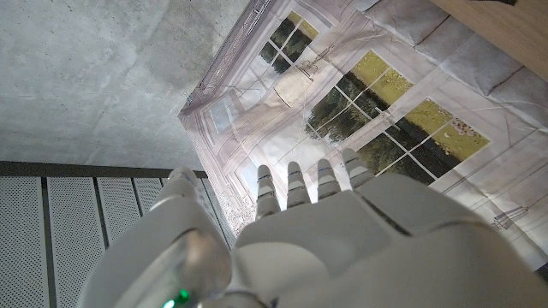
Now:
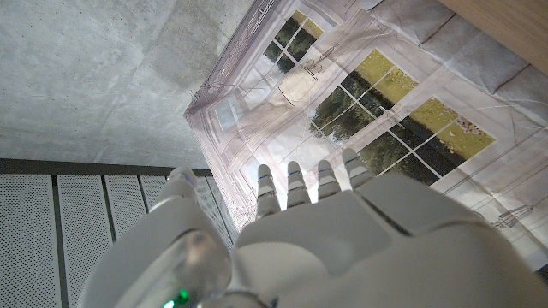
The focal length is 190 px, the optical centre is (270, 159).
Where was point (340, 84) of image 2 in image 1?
[335, 85]
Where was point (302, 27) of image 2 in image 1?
[298, 28]
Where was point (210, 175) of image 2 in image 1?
[205, 177]
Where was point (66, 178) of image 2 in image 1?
[56, 180]
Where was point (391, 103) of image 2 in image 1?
[387, 105]
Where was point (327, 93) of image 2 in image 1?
[323, 94]
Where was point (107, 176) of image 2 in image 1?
[99, 178]
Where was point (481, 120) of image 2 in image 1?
[476, 121]
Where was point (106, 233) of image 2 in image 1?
[98, 237]
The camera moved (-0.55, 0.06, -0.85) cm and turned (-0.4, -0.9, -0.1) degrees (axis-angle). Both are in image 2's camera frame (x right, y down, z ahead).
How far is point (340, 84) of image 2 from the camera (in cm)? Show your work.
In image 1: (335, 85)
Lens distortion: small, but non-square pixels can throw off triangulation
Estimated depth ≈ 58.3 cm
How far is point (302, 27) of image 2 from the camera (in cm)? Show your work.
In image 1: (298, 28)
Lens distortion: small, but non-square pixels can throw off triangulation
Estimated depth ≈ 69.6 cm
